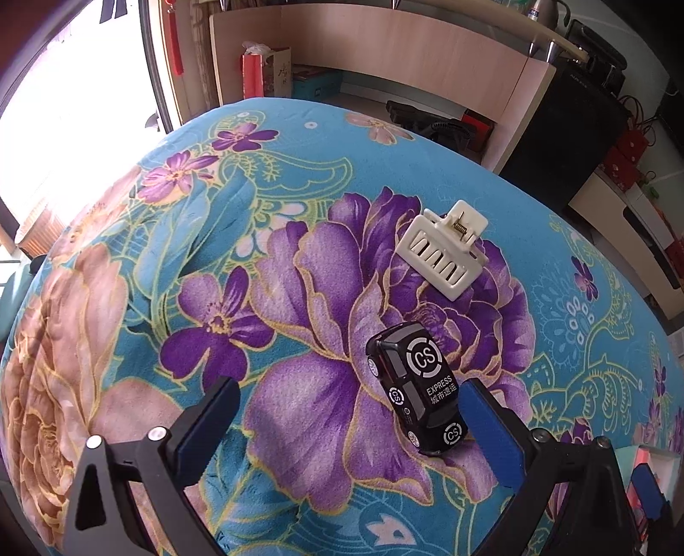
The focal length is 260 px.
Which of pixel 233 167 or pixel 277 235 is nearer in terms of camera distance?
pixel 277 235

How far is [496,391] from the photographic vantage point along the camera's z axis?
5.39 inches

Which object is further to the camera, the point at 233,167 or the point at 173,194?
the point at 233,167

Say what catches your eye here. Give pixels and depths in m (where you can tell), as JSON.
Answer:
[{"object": "flowered blue cloth", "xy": [257, 223], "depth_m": 0.165}, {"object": "black toy car", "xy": [417, 391], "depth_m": 0.109}, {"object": "bright window", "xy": [64, 107]}]

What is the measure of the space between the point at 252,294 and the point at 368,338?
0.229 feet

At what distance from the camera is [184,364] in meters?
0.120

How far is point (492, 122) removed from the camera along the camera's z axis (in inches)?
35.16

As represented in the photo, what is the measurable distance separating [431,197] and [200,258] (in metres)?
0.181

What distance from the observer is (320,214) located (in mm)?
175

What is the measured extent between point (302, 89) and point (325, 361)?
137.8 centimetres

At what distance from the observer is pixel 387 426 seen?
0.123m

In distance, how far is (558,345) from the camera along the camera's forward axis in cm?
15.1

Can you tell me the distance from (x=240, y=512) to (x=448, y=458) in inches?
4.43

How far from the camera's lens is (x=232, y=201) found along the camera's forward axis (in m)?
0.172

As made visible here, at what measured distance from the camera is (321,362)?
0.438 feet

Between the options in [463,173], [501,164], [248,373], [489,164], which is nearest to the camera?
[248,373]

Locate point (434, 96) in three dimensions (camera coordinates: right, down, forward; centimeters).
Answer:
(45.8, -108.0, 101.4)

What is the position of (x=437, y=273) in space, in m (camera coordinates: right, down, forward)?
(0.057, -0.017, 0.157)
